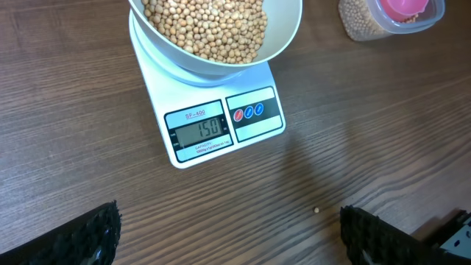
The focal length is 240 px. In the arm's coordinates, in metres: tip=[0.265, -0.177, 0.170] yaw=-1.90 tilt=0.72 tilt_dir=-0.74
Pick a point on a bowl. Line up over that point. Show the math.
Bowl: pixel (283, 10)
Where the gripper would land: (180, 192)
Error right in the image: about 0.087 m
Error up in the image: about 0.191 m
Image right, in the arm's axes = (cos(yaw), sin(yaw)) = (cos(-1.90), sin(-1.90)) = (-0.323, -0.946)
Image up, in the arm's axes = (-sin(yaw), cos(yaw)) = (0.946, -0.323)
Move = error right * image right + error up * image up = 0.087 * (-0.323, -0.946) + 0.191 * (0.946, -0.323) = (0.153, -0.144) m
New position = tip + move = (0.265, -0.177) + (0.153, -0.144) = (0.418, -0.321) m
Distance to move = sqrt(0.153^2 + (-0.144)^2) = 0.210 m
Lined up before moving (within 0.02 m)? 0.210 >= 0.02, so no
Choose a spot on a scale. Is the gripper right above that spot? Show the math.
Scale: pixel (219, 111)
Where the gripper would land: (180, 192)
Error right in the image: about 0.036 m
Error up in the image: about 0.092 m
Image right, in the arm's axes = (cos(yaw), sin(yaw)) = (cos(-1.90), sin(-1.90)) = (-0.323, -0.946)
Image up, in the arm's axes = (-sin(yaw), cos(yaw)) = (0.946, -0.323)
Move = error right * image right + error up * image up = 0.036 * (-0.323, -0.946) + 0.092 * (0.946, -0.323) = (0.075, -0.064) m
New position = tip + move = (0.265, -0.177) + (0.075, -0.064) = (0.340, -0.241) m
Distance to move = sqrt(0.075^2 + (-0.064)^2) = 0.099 m
Lined up (within 0.02 m)? 0.099 >= 0.02, so no
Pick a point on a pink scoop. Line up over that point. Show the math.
Pink scoop: pixel (401, 14)
Where the gripper would land: (180, 192)
Error right in the image: about 0.322 m
Error up in the image: about 0.274 m
Image right, in the arm's axes = (cos(yaw), sin(yaw)) = (cos(-1.90), sin(-1.90)) = (-0.323, -0.946)
Image up, in the arm's axes = (-sin(yaw), cos(yaw)) = (0.946, -0.323)
Move = error right * image right + error up * image up = 0.322 * (-0.323, -0.946) + 0.274 * (0.946, -0.323) = (0.155, -0.393) m
New position = tip + move = (0.265, -0.177) + (0.155, -0.393) = (0.420, -0.570) m
Distance to move = sqrt(0.155^2 + (-0.393)^2) = 0.422 m
Lined up before moving (within 0.02 m)? 0.422 >= 0.02, so no
